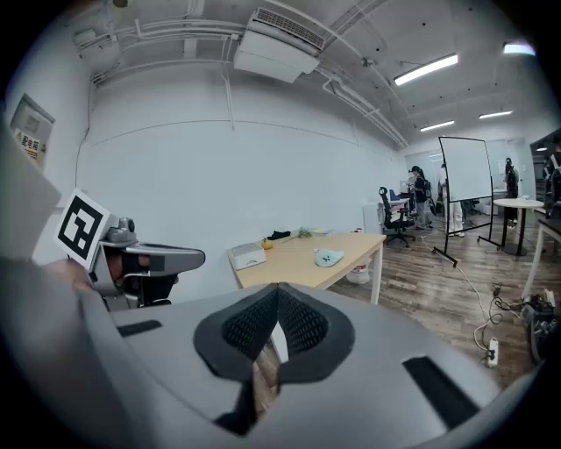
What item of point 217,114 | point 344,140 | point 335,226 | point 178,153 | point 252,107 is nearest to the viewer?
point 178,153

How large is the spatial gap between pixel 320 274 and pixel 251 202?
3.428 ft

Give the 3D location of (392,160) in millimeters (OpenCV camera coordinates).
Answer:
(3942, -2076, 3613)

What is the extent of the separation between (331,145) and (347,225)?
1432 mm

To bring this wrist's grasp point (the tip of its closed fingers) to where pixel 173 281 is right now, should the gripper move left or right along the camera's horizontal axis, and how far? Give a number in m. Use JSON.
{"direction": "left", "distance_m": 0.147}

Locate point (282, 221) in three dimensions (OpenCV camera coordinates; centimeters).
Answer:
(2.9, 1.8, 156.0)

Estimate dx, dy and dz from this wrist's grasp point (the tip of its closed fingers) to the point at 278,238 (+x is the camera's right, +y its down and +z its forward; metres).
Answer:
(-0.014, 0.139, 1.276)

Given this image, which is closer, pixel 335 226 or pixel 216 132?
pixel 216 132

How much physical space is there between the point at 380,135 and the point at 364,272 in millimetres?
4500

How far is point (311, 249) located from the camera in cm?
90.2

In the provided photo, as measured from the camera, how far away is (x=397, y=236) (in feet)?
7.136

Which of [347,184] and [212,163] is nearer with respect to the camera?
[212,163]

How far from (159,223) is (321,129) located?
2.545 m

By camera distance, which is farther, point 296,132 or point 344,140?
point 344,140

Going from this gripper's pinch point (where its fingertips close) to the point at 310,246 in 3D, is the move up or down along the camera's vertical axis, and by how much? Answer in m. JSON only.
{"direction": "down", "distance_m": 0.148}

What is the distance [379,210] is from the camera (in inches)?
90.73

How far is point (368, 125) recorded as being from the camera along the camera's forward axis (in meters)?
2.847

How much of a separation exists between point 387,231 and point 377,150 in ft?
7.444

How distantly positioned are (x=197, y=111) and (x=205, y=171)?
73.3 centimetres

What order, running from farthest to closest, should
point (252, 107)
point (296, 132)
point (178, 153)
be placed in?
point (296, 132)
point (252, 107)
point (178, 153)

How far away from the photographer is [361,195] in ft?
7.997

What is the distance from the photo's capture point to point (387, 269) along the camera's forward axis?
149.9 centimetres

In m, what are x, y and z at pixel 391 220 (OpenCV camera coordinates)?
(2.154, 0.014, 2.129)

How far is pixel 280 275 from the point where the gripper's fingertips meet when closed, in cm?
56.5

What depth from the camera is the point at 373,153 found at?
2852 millimetres

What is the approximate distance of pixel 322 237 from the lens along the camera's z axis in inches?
45.67

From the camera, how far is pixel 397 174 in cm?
383.9
